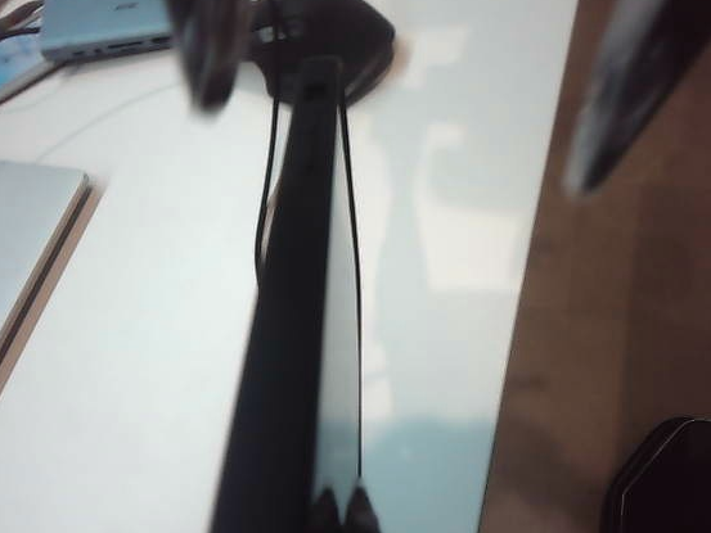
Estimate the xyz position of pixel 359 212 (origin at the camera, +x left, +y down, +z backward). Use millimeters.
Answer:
(-2, -31, -330)

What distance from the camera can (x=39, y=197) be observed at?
1.180 feet

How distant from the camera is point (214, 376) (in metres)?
0.296

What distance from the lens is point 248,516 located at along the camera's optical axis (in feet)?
0.195

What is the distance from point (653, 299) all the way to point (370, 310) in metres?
0.933

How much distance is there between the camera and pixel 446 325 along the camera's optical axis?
0.288 m

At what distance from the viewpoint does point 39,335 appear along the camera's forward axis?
32.6 cm

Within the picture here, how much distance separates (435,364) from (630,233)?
993 millimetres

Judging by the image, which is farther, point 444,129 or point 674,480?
point 674,480

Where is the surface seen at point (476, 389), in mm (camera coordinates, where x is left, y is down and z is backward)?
(-57, 58, -270)

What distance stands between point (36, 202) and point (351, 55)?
0.208 metres

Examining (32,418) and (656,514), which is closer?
(32,418)

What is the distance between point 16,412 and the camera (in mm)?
305

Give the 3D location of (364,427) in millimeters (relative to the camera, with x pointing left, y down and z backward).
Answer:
(-4, 75, -270)

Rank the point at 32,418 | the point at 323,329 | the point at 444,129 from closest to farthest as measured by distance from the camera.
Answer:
the point at 323,329
the point at 32,418
the point at 444,129

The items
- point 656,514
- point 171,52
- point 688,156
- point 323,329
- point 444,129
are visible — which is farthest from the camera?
point 688,156

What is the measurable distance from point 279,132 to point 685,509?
792 mm

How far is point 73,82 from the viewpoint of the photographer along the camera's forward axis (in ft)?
1.390

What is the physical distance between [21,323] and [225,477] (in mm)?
318

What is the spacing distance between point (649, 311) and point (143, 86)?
95.8 centimetres

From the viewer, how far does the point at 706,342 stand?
1007 millimetres

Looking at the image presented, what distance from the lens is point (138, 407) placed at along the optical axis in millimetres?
295

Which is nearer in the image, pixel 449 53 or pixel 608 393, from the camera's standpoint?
pixel 449 53
